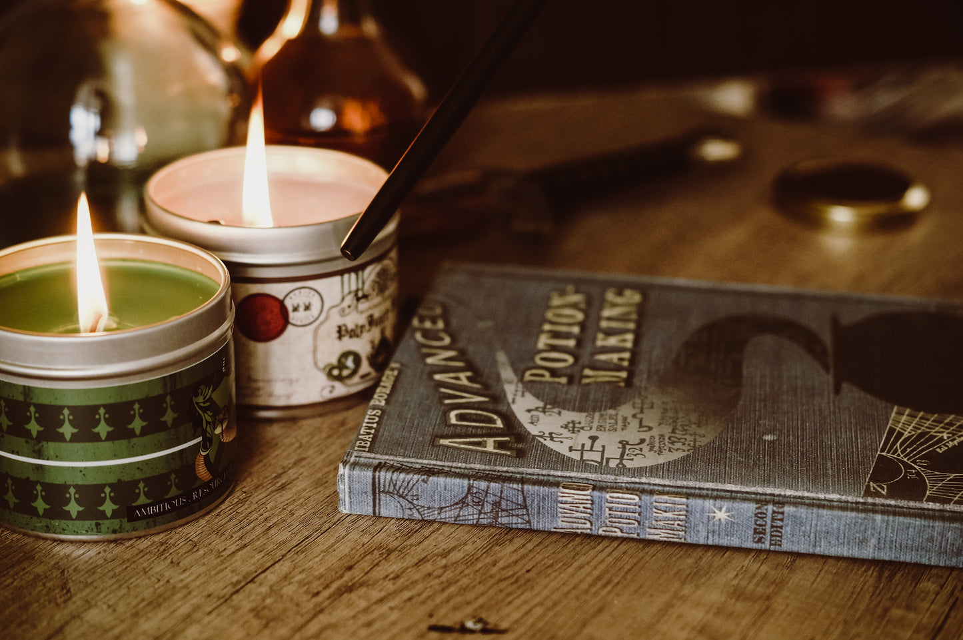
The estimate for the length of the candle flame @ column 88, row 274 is 4 cm.
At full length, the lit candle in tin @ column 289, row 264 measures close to 9 cm.
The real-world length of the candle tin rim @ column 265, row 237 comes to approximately 7 cm.
